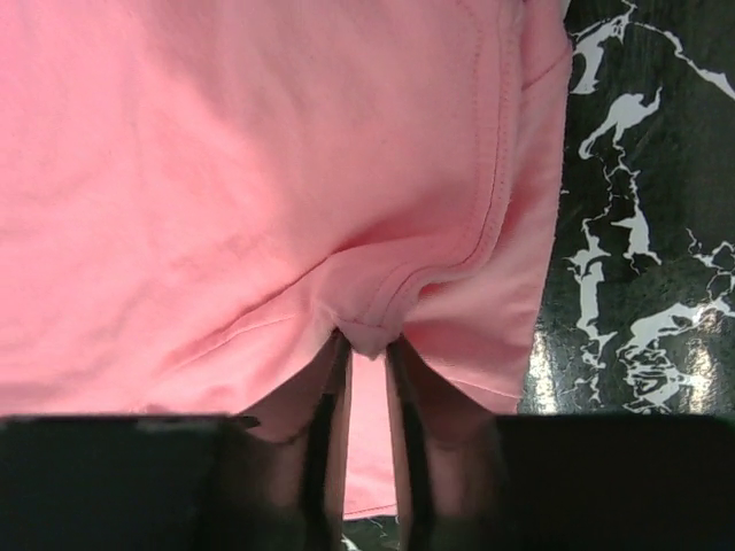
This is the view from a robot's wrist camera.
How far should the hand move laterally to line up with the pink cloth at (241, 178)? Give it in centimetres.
Left by 4.0 centimetres.
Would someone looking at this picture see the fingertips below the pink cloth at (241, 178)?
Yes.
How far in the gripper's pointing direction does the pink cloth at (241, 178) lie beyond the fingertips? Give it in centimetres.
Roughly 3.8 centimetres.
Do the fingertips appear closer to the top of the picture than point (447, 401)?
Yes.
